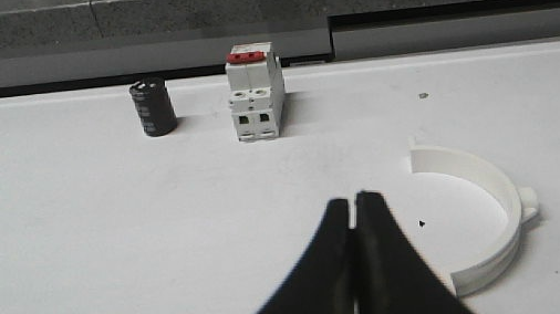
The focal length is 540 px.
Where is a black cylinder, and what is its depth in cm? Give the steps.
Location: (148, 93)
Endpoints: (144, 79), (162, 133)
Span in pixels = sqrt((162 - 144)**2 + (133 - 79)**2) = 57 px
Actual span ~ 5.2 cm
Depth = focal length * actual span / span in pixels = 540 * 5.2 / 57 = 49.3 cm
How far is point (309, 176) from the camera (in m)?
0.422
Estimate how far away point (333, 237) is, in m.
0.093
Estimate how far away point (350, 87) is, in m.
0.536
